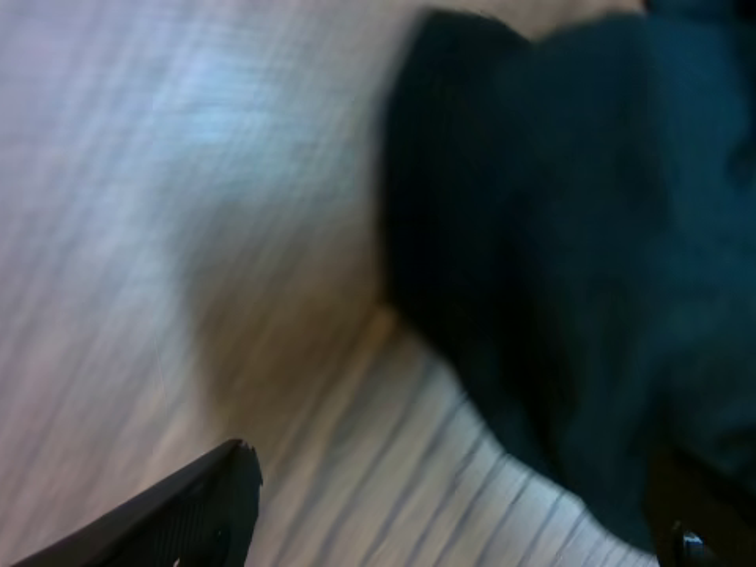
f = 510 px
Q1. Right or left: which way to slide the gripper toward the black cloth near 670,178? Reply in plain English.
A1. Horizontally, the black cloth near 670,178 is offset from the gripper to the right.

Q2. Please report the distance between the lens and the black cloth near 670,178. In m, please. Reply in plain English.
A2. Seen from the camera, the black cloth near 670,178 lies at a depth of 0.128 metres.

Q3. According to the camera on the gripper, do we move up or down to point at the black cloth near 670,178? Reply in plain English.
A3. Per the wrist feed, pointing the jaws at the black cloth near 670,178 needs a move up.

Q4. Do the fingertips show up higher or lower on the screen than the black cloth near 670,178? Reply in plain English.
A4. The fingertips are lower in the picture.

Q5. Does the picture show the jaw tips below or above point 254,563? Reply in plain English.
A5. In the picture, the jaw tips are above point 254,563.

